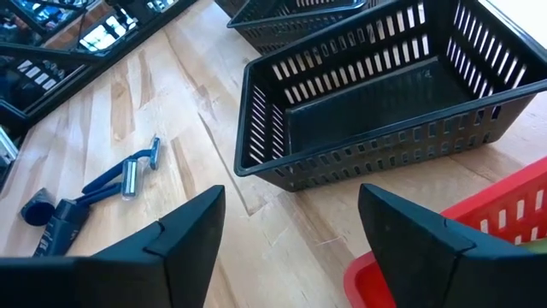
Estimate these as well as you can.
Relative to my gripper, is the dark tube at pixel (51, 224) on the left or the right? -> Left
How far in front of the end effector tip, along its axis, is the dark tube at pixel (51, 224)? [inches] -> 5.6 in
